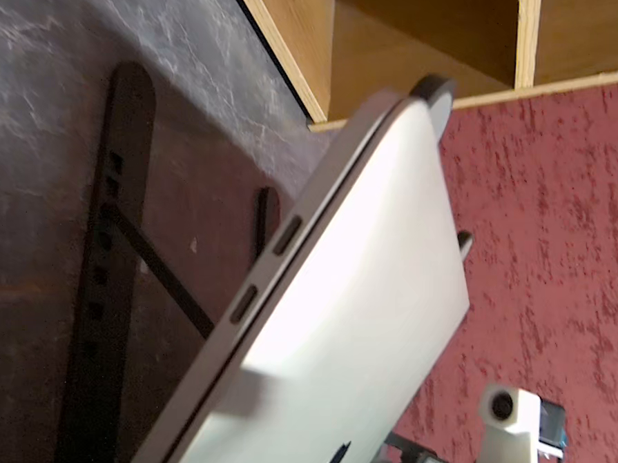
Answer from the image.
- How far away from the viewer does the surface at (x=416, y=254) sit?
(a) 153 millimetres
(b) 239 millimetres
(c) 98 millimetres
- a
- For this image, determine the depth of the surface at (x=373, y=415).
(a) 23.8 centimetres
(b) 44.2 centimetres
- a
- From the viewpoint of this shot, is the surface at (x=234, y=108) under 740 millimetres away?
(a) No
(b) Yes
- b
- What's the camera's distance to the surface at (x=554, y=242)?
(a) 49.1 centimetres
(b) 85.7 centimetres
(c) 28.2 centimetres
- b
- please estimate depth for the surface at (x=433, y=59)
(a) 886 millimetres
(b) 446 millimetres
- b
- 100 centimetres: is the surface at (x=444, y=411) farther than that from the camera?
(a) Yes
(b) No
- b
